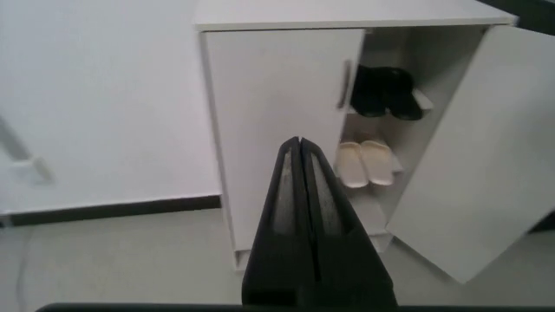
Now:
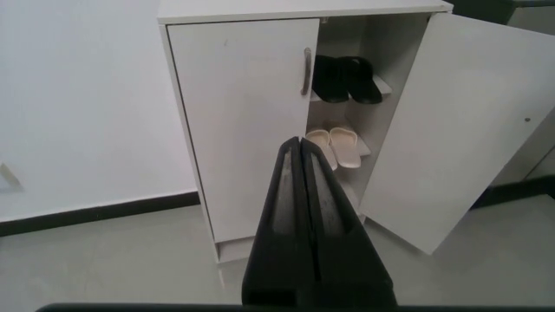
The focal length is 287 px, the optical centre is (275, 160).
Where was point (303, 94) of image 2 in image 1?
[340, 107]
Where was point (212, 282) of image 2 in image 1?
[230, 290]
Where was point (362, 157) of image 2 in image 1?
[394, 173]
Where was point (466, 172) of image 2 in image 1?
[515, 201]
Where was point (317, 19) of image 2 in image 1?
[361, 29]
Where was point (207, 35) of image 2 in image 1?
[245, 42]
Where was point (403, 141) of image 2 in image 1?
[443, 161]
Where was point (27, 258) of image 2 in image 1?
[55, 248]
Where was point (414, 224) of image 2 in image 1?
[448, 250]
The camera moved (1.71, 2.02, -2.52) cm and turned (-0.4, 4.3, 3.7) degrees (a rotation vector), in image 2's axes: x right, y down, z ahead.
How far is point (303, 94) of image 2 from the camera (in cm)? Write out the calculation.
Match in image 1: (340, 107)
Lens distortion: small
With the camera's turn undone = (340, 107) rotated by (0.4, -4.3, -3.7) degrees = (314, 102)
Disparity in x = 314 - 303 = 11 px
Pixels from centre = 314 - 275 = 39 px
Depth = (focal length · move right - pixels from centre · move ahead) / disparity = (287 · 1.71 - 39 · (-2.52)) / 11 = (490.77 - (-98.28)) / 11 = 589.05 / 11 = 53.5 cm
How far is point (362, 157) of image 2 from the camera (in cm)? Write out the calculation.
Match in image 1: (394, 173)
Lens distortion: small
With the camera's turn undone = (394, 173) rotated by (0.4, -4.3, -3.7) degrees = (370, 164)
Disparity in x = 370 - 362 = 8 px, too small to triangulate
Estimated depth ≈ 86.7 cm
